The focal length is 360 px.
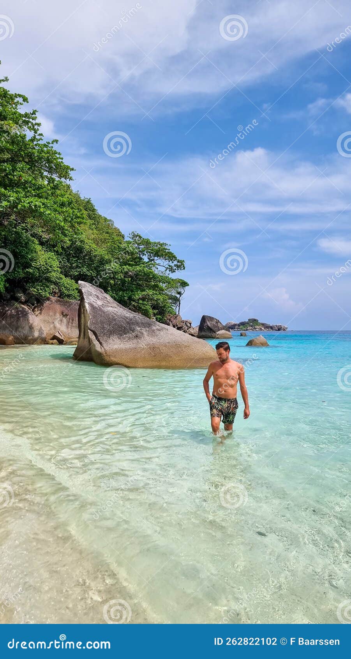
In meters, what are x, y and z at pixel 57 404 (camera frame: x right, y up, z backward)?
(-2.15, -1.36, -6.46)

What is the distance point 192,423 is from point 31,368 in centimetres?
722

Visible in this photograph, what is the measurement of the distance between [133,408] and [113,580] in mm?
4342

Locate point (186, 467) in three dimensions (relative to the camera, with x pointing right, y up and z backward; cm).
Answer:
(12, -148, -381)

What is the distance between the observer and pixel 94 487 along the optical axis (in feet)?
10.8

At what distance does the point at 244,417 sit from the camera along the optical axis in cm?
512

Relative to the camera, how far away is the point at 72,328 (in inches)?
921

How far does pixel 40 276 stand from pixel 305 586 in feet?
71.8

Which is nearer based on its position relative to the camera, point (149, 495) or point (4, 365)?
point (149, 495)

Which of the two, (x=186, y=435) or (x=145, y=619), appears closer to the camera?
(x=145, y=619)

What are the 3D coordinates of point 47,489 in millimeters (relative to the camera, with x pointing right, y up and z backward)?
(-1162, -1450, -3230)

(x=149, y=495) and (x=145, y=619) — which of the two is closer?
(x=145, y=619)

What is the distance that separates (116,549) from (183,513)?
66 centimetres

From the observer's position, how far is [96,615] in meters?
1.90

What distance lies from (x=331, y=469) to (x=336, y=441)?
3.61ft

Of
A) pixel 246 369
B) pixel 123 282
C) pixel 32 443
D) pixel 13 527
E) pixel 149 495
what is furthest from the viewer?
pixel 123 282

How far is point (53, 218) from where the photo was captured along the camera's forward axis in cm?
1473

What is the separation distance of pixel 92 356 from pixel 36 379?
314 centimetres

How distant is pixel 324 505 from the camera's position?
10.2 feet

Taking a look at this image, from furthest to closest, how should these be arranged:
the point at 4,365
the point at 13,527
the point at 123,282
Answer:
the point at 123,282 → the point at 4,365 → the point at 13,527

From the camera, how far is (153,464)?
3889 millimetres

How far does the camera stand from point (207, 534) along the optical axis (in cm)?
261

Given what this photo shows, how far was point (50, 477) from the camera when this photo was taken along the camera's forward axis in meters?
3.48
